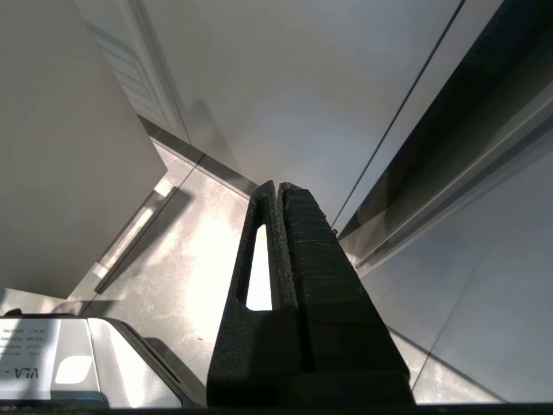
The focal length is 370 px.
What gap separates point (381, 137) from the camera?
40.3cm

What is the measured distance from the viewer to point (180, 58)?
0.48 meters

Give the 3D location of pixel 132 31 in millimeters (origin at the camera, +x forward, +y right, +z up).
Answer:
(489, -195, 238)

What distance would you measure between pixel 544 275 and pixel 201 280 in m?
0.59

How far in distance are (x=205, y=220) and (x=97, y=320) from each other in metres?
0.35

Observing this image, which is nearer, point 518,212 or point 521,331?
point 518,212

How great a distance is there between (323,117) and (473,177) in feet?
0.60

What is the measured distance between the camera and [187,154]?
2.773 ft

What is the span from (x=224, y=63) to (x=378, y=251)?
30.0 centimetres

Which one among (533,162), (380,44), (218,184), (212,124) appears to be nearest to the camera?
(533,162)

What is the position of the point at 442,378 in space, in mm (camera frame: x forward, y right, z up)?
(733, 320, -332)

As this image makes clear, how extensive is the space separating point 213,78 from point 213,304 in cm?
44.9

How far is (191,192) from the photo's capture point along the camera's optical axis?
2.671ft

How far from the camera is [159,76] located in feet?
1.83

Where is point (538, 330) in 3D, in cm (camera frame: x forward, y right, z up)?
(39.6, 26.9, -12.7)

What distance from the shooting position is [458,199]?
0.30 meters

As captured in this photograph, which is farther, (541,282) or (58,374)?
(58,374)

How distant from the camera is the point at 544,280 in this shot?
1.026 feet

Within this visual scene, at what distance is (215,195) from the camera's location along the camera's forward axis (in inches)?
32.04

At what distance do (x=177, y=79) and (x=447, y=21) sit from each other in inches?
15.19

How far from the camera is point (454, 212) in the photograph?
30.7 centimetres

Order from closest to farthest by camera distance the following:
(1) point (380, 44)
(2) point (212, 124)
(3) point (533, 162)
(3) point (533, 162) < (1) point (380, 44) < (2) point (212, 124)
